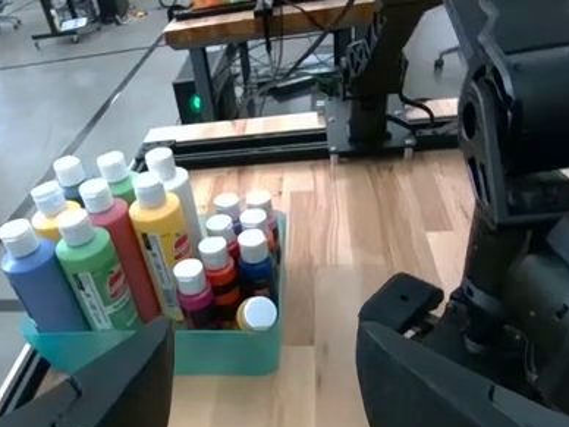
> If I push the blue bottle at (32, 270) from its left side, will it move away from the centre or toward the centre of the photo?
Toward the centre
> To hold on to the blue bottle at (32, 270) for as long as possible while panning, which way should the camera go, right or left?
Left
